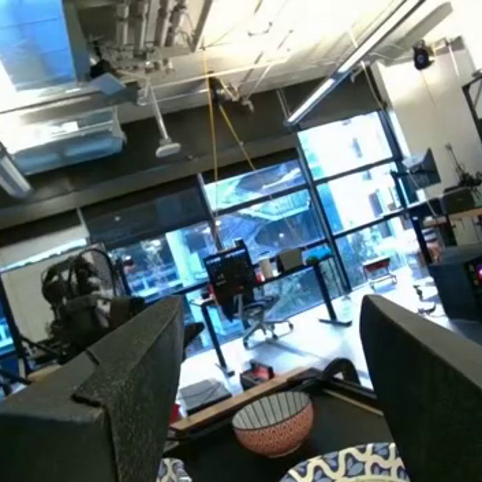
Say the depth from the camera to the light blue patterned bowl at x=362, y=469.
45.6 cm
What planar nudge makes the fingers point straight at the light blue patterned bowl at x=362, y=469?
right 11.4 cm, down 32.0 cm
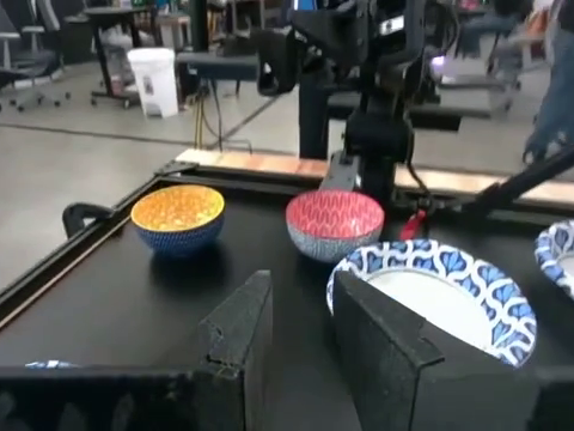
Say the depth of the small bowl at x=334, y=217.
52.4 cm
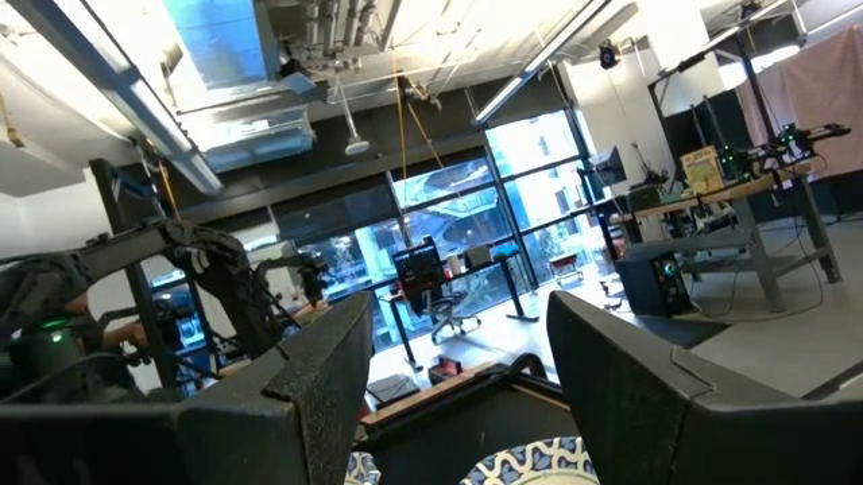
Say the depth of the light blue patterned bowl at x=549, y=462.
45.6 cm
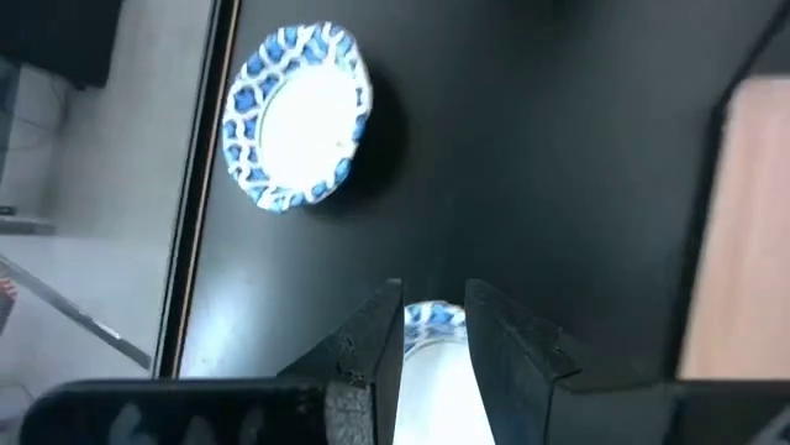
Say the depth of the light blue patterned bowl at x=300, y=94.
42.7 cm
